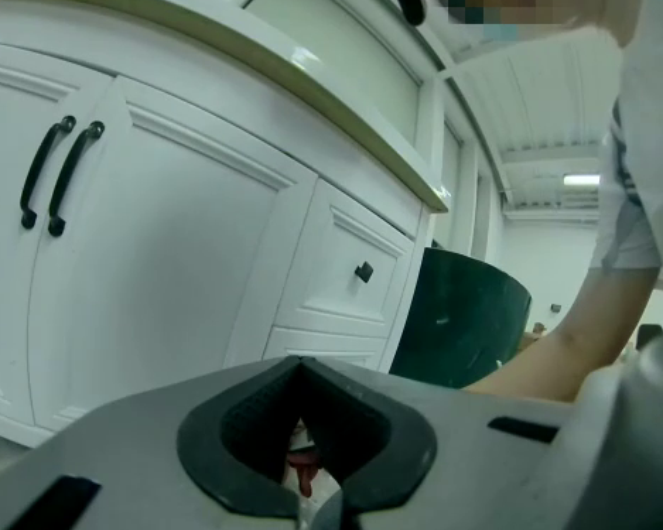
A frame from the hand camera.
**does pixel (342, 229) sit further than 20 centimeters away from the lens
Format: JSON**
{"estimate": true}

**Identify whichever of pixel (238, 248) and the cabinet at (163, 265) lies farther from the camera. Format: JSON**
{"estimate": "pixel (238, 248)"}

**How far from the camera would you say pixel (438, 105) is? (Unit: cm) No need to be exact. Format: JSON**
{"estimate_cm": 162}

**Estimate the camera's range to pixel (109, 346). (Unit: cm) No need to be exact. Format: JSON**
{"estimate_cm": 15}

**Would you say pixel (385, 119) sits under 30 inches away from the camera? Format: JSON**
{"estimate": true}

